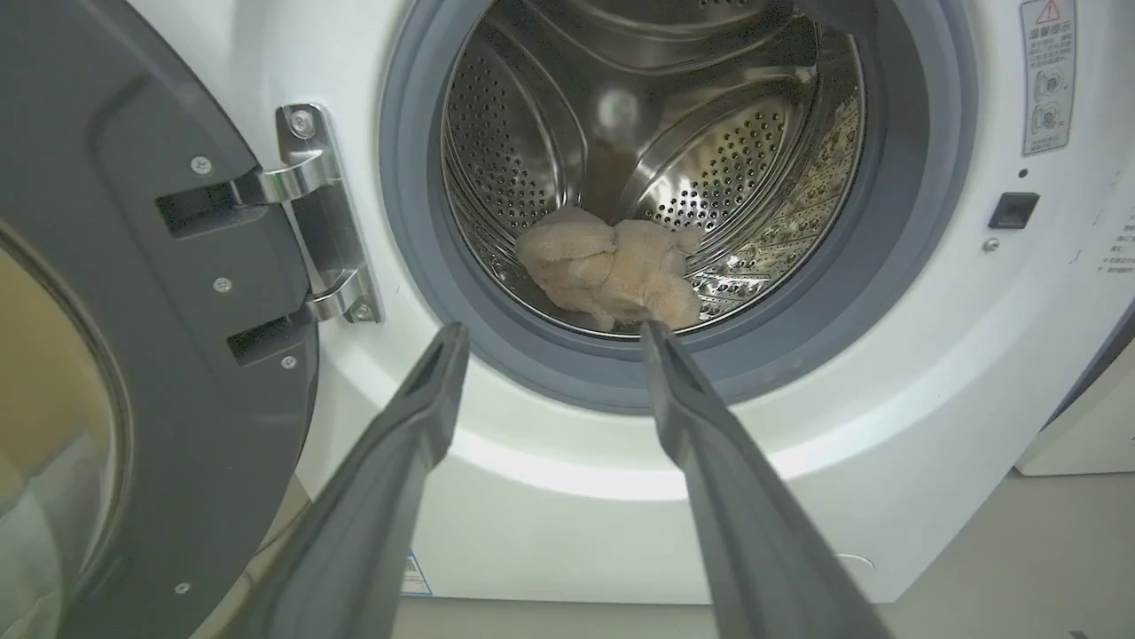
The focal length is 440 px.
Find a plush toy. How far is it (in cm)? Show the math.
Position in the image: (608, 269)
Endpoints: (518, 255), (692, 287)
Apparent size = sqrt((692 - 518)**2 + (287 - 255)**2) = 177 px
Actual size ~ 20.4 cm
Distance from the camera = focal length * actual size / apparent size = 440 * 20.4 / 177 = 50.7 cm
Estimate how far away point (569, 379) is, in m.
0.336
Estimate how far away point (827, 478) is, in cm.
34.9
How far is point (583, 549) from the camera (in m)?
0.424
